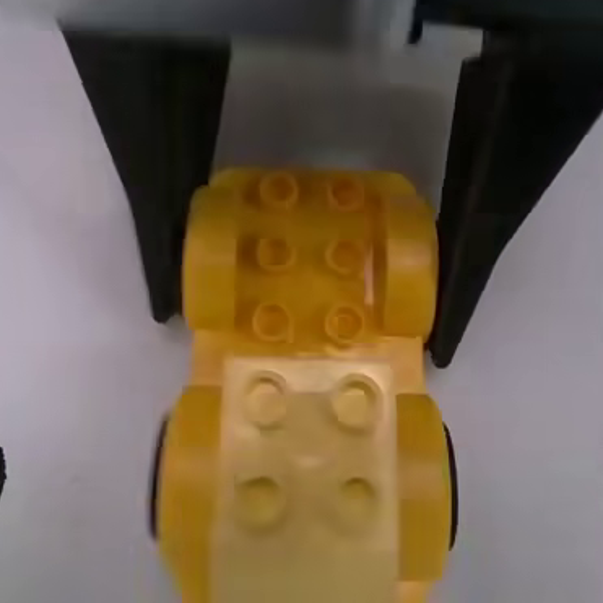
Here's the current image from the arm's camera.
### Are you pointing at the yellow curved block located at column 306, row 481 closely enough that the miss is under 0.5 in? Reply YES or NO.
NO.

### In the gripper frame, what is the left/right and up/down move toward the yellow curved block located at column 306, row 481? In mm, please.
In the gripper frame, pointing the fingers straight at the yellow curved block located at column 306, row 481 calls for a shift of 1 mm to the right and 25 mm down.

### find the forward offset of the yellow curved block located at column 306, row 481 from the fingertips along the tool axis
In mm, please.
The yellow curved block located at column 306, row 481 is 16 mm ahead.

